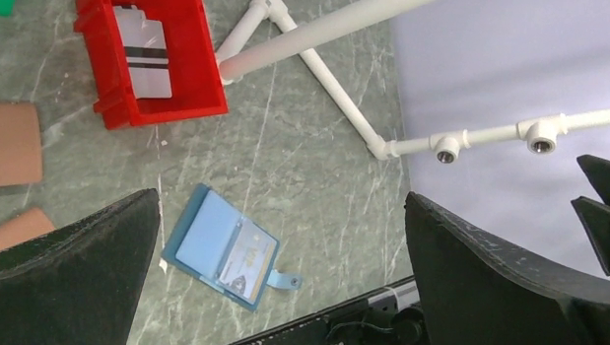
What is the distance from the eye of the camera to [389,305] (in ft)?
2.64

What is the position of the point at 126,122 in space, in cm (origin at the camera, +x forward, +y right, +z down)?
(42.8, -18.2, -5.1)

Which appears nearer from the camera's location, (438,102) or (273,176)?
(273,176)

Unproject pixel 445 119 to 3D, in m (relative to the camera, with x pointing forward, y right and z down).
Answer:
(0.942, 0.312, -0.117)

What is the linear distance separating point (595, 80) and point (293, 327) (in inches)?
26.47

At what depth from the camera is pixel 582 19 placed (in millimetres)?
762

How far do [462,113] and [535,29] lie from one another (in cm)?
21.2

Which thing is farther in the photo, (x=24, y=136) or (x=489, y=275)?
(x=24, y=136)

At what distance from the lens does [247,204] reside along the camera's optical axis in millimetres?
593

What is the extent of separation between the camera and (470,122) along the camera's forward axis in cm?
90.5

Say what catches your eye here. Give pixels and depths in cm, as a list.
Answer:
- card (247, 258): 57.1 cm

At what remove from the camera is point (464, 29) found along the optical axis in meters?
0.91

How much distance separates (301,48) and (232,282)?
0.30 meters

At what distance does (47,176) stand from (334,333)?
1.546 ft

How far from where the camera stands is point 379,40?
0.92 m

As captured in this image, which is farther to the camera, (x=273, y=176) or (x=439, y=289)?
(x=273, y=176)

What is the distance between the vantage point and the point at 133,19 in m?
0.49

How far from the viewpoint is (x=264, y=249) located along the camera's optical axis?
59.7 centimetres
